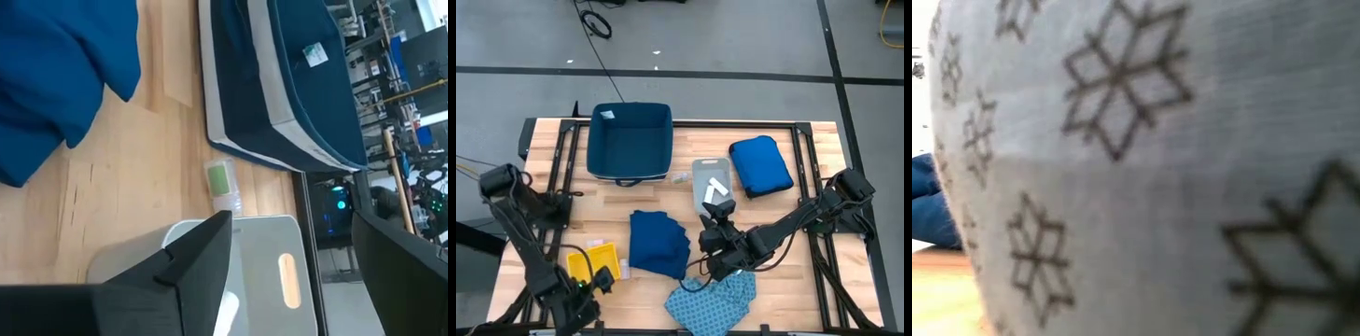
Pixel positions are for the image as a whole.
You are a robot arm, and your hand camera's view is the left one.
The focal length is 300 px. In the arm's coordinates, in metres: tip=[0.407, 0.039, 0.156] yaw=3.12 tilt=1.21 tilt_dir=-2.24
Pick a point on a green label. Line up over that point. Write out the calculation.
Green label: at (221, 182)
Going straight down, the gripper lands at: (45, 266)
Gap right in the picture ~ 0.130 m
Gap up in the picture ~ 0.106 m
Picture right, in the arm's axes = (cos(yaw), sin(yaw)) = (cos(3.12), sin(3.12)) = (-1.000, 0.022)
Picture up, in the arm's axes = (-sin(yaw), cos(yaw)) = (-0.022, -1.000)
Move = gap right * picture right + gap up * picture up = 0.130 * (-1.000, 0.022) + 0.106 * (-0.022, -1.000) = (-0.132, -0.103) m
Goal = tip + move = (0.407, 0.039) + (-0.132, -0.103) = (0.275, -0.064) m
Length of the move = sqrt((-0.132)**2 + (-0.103)**2) = 0.167 m
Lined up to begin with (within 0.02 m)? 0.167 >= 0.02, so no
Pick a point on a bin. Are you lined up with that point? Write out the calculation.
Bin: at (281, 84)
Going straight down, the gripper lands at: (45, 266)
Gap right in the picture ~ 0.094 m
Gap up in the picture ~ 0.170 m
Picture right, in the arm's axes = (cos(yaw), sin(yaw)) = (cos(3.12), sin(3.12)) = (-1.000, 0.022)
Picture up, in the arm's axes = (-sin(yaw), cos(yaw)) = (-0.022, -1.000)
Move = gap right * picture right + gap up * picture up = 0.094 * (-1.000, 0.022) + 0.170 * (-0.022, -1.000) = (-0.098, -0.168) m
Goal = tip + move = (0.407, 0.039) + (-0.098, -0.168) = (0.309, -0.129) m
Length of the move = sqrt((-0.098)**2 + (-0.168)**2) = 0.194 m
Lined up (within 0.02 m)? 0.194 >= 0.02, so no
